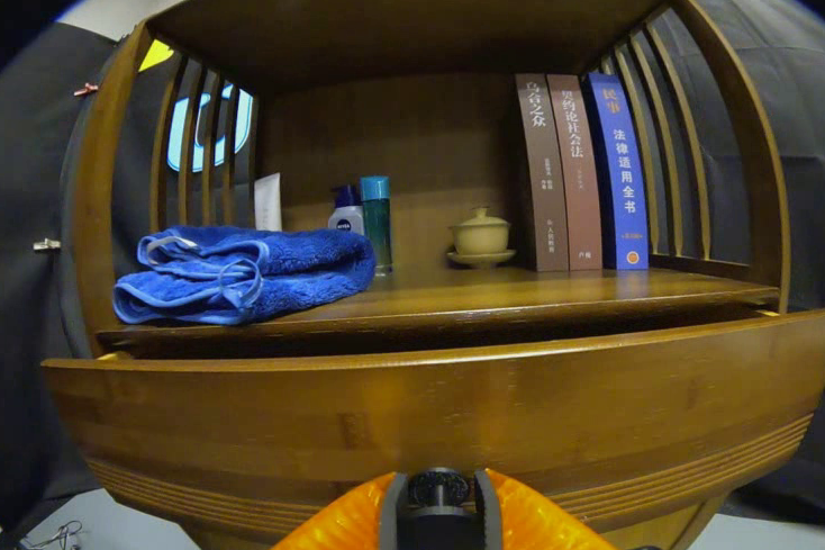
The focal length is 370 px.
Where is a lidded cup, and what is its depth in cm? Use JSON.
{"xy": [481, 237], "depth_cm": 44.0}
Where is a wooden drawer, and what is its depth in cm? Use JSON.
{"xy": [436, 415], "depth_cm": 13.5}
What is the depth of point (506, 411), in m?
0.14
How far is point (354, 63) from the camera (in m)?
0.41
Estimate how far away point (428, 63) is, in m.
0.43
